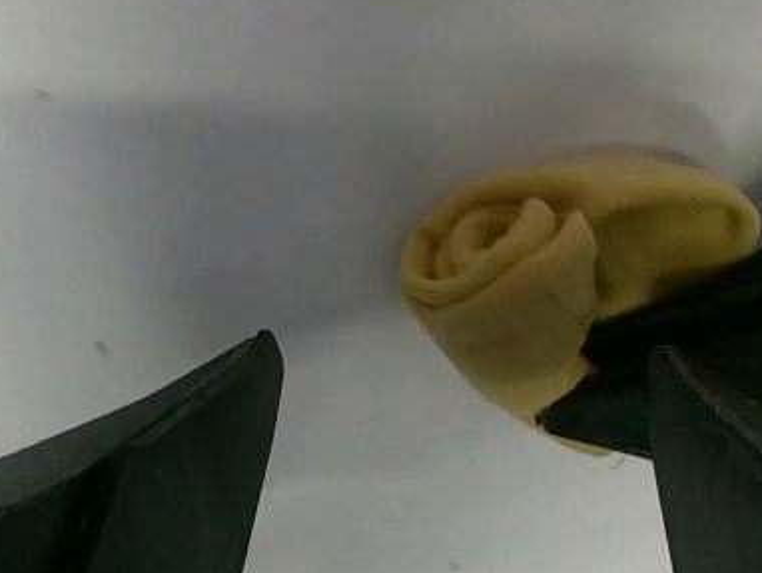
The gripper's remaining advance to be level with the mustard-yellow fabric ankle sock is 1.6 cm.
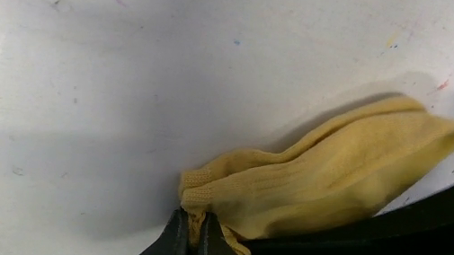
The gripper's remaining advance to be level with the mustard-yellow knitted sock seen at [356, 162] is 1.5 cm.
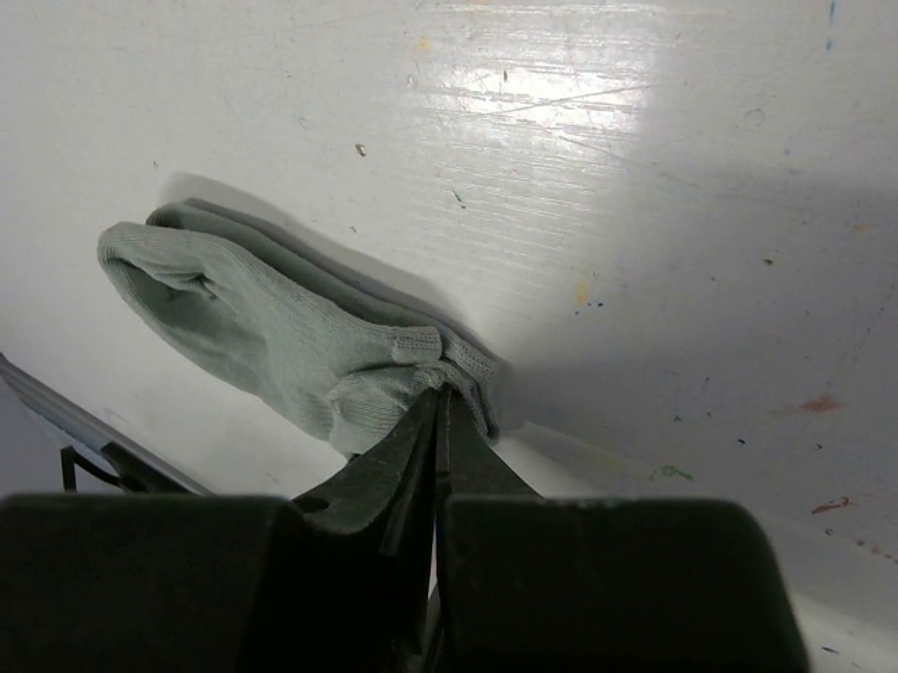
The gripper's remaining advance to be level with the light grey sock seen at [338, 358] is 1.3 cm.
